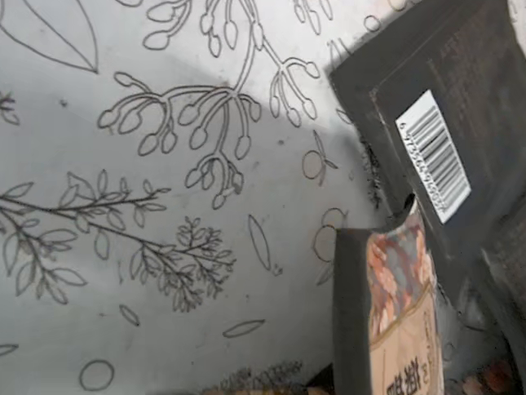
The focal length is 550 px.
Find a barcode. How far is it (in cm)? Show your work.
Location: (422, 127)
Edges: (411, 104), (457, 208)
Apparent span = √((457 − 411)² + (208 − 104)²) = 114 px
Physical span ≈ 3.5 cm
Depth = focal length × physical span ÷ apparent span = 550 × 3.5 ÷ 114 = 16.9 cm
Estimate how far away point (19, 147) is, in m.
0.095
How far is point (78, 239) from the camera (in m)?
0.103
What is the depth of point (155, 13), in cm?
11.1
